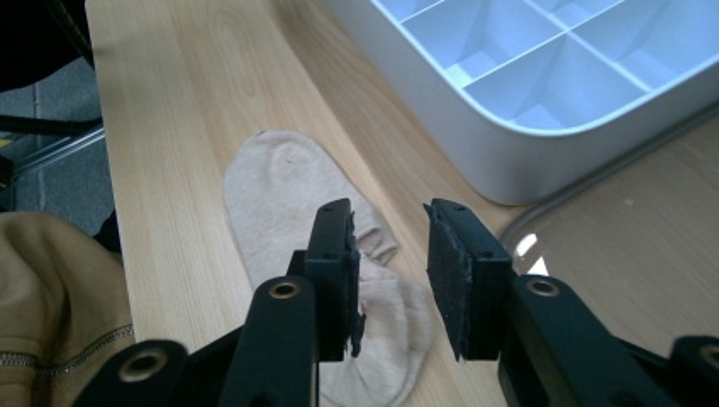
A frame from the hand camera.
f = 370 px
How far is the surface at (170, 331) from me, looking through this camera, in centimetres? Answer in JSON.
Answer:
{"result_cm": 21.9}
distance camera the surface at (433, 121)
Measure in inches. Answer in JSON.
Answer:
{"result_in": 8.3}
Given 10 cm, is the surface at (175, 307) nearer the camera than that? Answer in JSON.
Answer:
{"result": false}
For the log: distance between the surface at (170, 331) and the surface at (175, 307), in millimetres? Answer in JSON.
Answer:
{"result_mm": 14}
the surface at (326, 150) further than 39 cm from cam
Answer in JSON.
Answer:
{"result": false}
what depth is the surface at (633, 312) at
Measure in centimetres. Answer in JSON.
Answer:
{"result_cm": 17.8}
